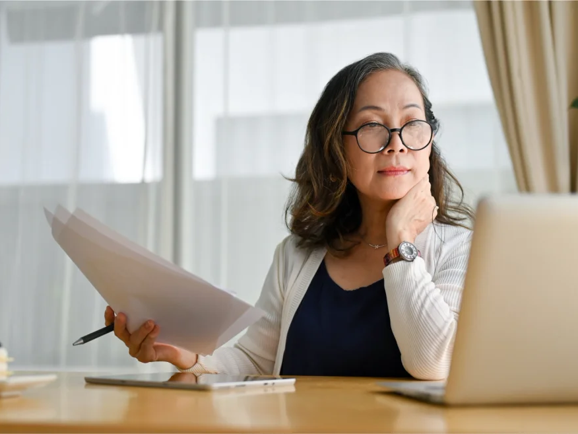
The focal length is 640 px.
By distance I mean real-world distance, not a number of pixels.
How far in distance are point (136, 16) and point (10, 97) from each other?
2.68 feet

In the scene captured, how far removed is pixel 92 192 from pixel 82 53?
746 mm

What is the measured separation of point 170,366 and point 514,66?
218 centimetres

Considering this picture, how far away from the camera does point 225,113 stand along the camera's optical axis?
3.24 metres

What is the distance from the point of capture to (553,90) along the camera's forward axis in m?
2.77

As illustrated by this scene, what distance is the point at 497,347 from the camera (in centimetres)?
63

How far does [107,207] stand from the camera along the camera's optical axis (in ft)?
10.8

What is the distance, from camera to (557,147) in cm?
274

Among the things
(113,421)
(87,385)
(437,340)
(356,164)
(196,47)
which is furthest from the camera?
(196,47)

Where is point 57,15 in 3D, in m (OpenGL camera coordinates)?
(-1.25, 1.08, -3.42)

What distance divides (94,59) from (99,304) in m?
1.30

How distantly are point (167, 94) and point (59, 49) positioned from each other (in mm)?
670

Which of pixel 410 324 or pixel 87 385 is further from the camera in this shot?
pixel 410 324

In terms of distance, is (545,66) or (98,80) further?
(98,80)

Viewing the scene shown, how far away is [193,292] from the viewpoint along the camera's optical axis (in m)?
1.01

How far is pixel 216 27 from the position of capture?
329 centimetres

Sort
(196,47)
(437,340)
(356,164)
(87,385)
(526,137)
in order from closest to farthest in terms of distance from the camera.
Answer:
(87,385)
(437,340)
(356,164)
(526,137)
(196,47)

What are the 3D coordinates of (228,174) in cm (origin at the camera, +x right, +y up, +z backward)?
(-30, 21, -320)

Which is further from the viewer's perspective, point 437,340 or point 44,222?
point 44,222

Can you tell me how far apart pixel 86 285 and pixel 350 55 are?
179 cm

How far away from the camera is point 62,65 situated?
3.40 meters

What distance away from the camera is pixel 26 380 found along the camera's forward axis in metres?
0.77

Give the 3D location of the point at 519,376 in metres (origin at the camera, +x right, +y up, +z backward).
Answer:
(0.23, -0.16, -0.65)
